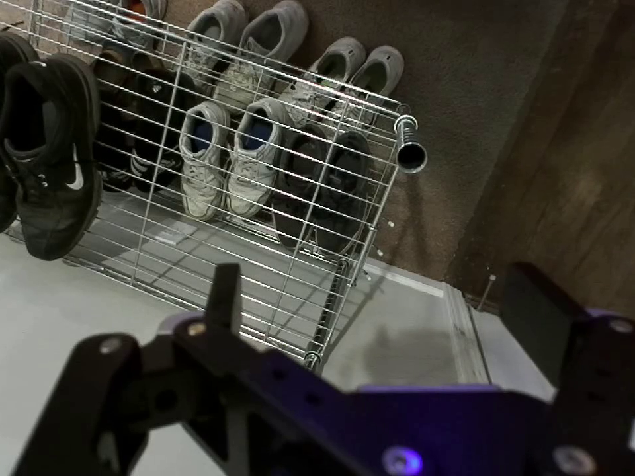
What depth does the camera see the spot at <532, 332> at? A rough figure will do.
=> around 15 cm
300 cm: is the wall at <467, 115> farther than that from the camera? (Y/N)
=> N
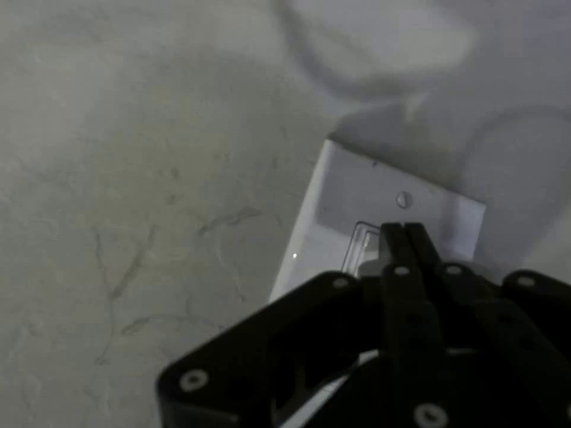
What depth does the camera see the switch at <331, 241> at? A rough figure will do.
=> around 17 cm
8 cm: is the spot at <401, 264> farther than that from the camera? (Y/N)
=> Y
